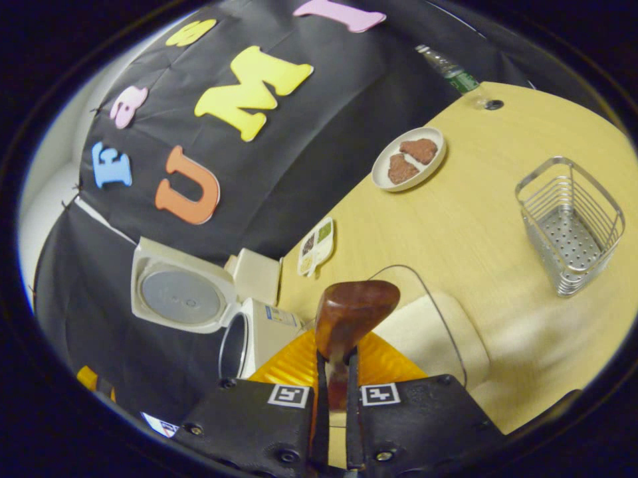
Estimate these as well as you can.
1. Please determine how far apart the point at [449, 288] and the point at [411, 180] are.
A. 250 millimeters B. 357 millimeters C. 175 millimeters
A
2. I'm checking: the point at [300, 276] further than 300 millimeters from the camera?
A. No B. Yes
B
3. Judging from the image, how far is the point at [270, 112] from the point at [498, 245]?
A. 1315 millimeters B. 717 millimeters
B
